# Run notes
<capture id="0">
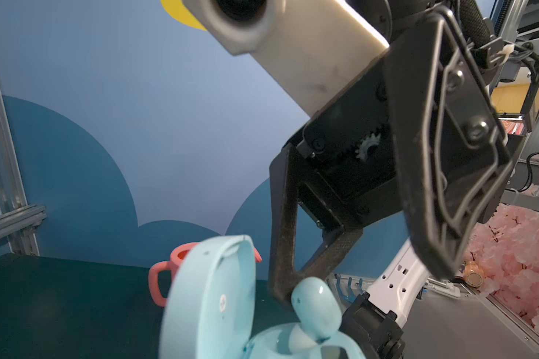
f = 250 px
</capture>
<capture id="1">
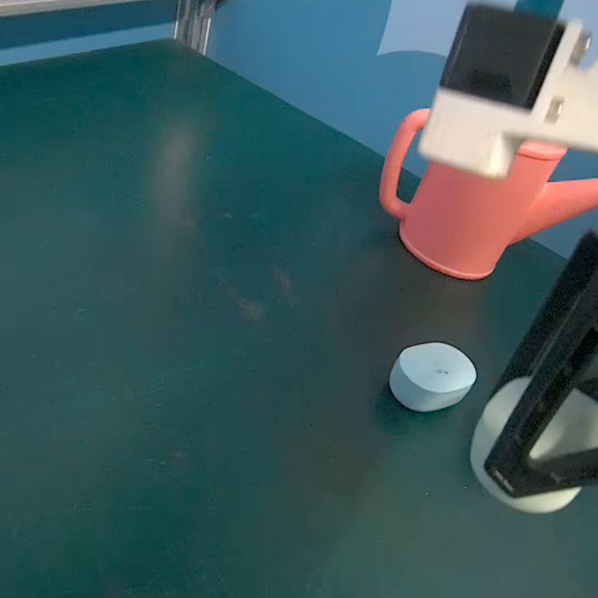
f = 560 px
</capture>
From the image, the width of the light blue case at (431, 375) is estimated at 6 centimeters.
